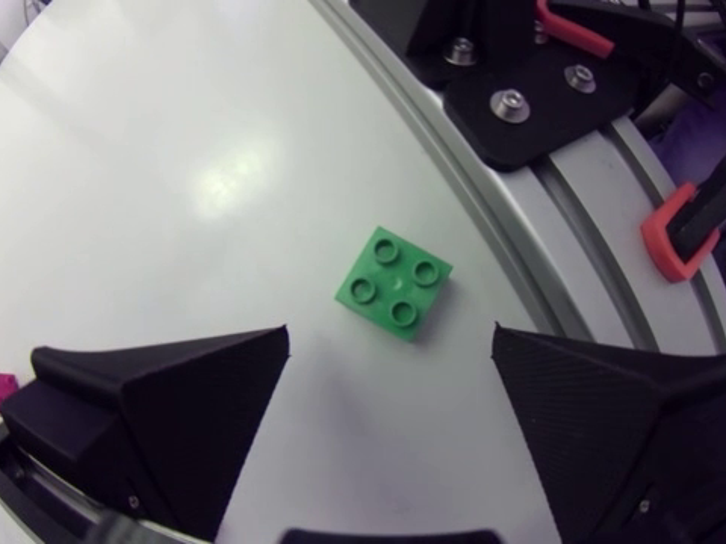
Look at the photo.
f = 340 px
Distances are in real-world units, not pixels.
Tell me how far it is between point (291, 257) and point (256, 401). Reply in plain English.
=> A string stretched from point (291, 257) to point (256, 401) would measure 7.3 centimeters.
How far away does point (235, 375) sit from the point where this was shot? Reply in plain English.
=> From the viewpoint of this photo, point (235, 375) is 7.7 centimeters away.
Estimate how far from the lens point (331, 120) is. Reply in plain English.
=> The distance from the camera to point (331, 120) is 15.9 centimeters.
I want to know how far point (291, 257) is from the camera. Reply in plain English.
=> From where the picture was taken, point (291, 257) is about 14.7 centimeters away.
